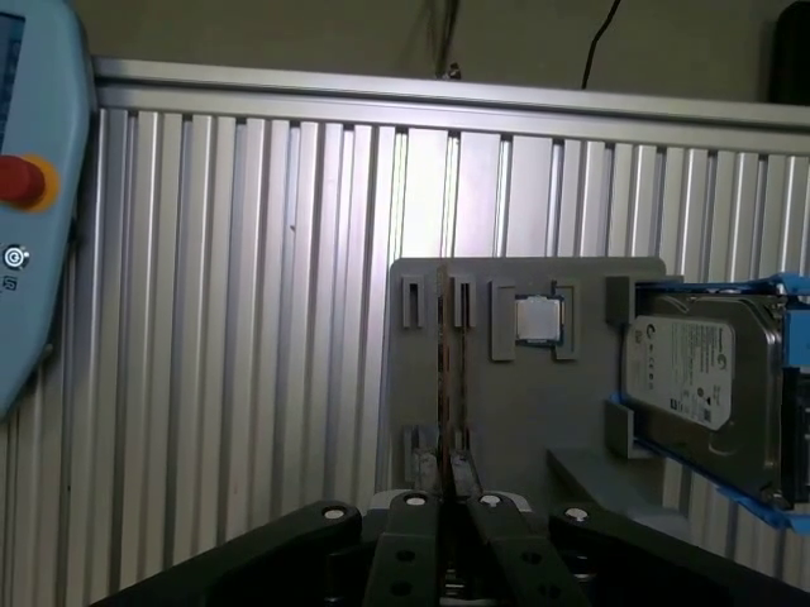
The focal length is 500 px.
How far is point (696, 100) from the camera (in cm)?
36.9
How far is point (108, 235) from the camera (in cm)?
36.4
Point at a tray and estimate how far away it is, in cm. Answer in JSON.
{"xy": [506, 419], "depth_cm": 37.0}
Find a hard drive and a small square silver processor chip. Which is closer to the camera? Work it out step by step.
Hard drive: pixel (703, 381), depth ≈ 27.4 cm
Small square silver processor chip: pixel (538, 320), depth ≈ 35.9 cm
Compare the depths: 27.4 < 35.9
Closer: hard drive
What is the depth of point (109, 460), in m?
0.37
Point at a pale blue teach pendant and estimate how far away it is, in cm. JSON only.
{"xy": [25, 190], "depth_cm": 30.8}
